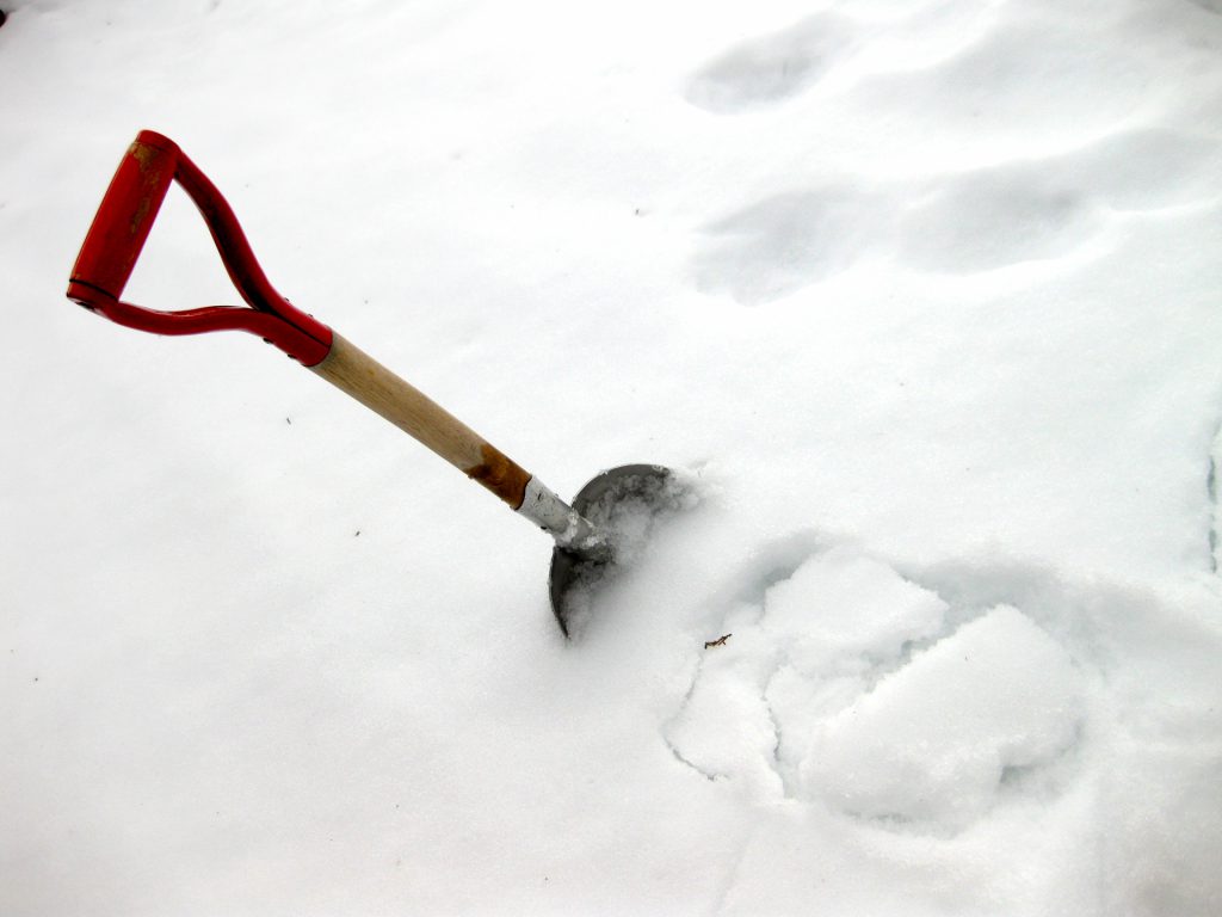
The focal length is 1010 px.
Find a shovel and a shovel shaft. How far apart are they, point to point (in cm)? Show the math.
Shovel: pixel (346, 365), depth: about 82.5 cm
Shovel shaft: pixel (455, 444), depth: about 90.3 cm
Offset in the image plane: about 10.0 cm
Depth offset = 90.3 - 82.5 = 7.8 cm
Distance = sqrt(offset in the image plane^2 + depth offset^2) = sqrt(10.0^2 + 7.8^2) = 12.7 cm
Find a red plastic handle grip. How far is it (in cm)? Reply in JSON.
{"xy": [229, 239], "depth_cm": 76.3}
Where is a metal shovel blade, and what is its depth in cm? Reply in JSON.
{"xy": [616, 521], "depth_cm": 114.2}
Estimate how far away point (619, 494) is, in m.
1.142
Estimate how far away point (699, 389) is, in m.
1.256
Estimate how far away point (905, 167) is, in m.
1.347
